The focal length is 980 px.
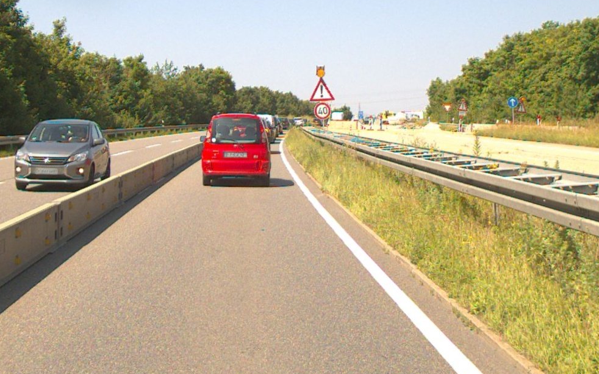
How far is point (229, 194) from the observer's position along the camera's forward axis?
808 inches

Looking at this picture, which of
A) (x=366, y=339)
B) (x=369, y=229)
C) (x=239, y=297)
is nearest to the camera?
(x=366, y=339)

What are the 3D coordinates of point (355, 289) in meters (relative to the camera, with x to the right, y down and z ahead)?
(0.51, 0.89, 9.15)

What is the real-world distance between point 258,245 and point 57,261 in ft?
8.62

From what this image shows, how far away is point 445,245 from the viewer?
10.2 m

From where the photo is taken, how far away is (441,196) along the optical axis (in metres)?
13.6

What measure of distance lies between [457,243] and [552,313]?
11.7 feet

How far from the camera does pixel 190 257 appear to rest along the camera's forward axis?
1112cm

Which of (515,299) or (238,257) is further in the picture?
(238,257)

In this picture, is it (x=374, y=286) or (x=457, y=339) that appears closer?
(x=457, y=339)

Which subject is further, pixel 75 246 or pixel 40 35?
pixel 40 35

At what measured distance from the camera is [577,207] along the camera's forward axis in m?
8.47

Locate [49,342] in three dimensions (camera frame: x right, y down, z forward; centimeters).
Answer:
(-174, 103, 683)

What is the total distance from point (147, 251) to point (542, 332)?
599cm

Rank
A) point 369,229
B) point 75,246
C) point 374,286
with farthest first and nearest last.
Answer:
1. point 369,229
2. point 75,246
3. point 374,286

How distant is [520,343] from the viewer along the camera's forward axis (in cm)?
669

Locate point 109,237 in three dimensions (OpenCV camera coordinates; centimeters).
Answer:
(-246, 63, 1273)

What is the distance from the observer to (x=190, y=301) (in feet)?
27.5

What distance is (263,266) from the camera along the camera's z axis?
34.8 feet

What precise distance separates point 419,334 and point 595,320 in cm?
143

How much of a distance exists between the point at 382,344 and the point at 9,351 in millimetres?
2526

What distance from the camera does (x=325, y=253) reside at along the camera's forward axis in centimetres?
1163

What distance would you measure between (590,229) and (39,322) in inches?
173
